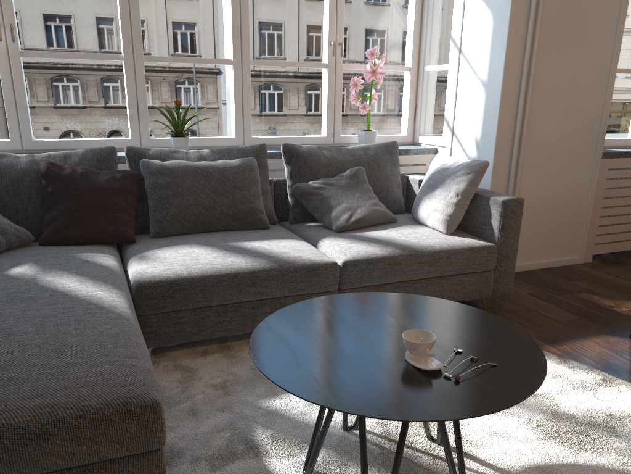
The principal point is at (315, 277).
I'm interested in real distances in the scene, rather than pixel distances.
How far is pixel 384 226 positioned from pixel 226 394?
4.82 ft

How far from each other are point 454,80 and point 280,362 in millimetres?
2990

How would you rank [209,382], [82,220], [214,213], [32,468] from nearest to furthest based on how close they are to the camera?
1. [32,468]
2. [209,382]
3. [82,220]
4. [214,213]

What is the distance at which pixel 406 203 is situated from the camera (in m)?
3.80

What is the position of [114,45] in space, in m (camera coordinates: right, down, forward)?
(-19.03, -21.98, 51.70)

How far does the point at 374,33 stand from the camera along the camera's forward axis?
49.0 m

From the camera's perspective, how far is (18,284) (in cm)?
213

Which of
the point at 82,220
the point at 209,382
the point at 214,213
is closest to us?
the point at 209,382

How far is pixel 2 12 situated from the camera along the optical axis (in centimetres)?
307

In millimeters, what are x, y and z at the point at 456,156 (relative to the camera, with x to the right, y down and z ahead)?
(998, -857, 3847)

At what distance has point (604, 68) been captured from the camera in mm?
3635

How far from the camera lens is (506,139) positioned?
11.5 feet

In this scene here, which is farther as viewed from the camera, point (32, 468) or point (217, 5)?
point (217, 5)

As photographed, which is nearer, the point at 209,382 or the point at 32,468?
the point at 32,468

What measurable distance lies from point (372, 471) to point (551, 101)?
2.86m

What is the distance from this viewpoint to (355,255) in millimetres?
2705

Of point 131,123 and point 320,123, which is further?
point 320,123

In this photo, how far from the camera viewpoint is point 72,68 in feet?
170

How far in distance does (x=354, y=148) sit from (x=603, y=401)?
2.09 m

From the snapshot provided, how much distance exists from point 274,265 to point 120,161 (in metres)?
1.35

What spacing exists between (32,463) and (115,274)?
1133mm

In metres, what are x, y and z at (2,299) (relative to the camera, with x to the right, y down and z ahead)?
(-1.13, 0.08, 1.98)

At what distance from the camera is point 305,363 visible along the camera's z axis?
147 centimetres
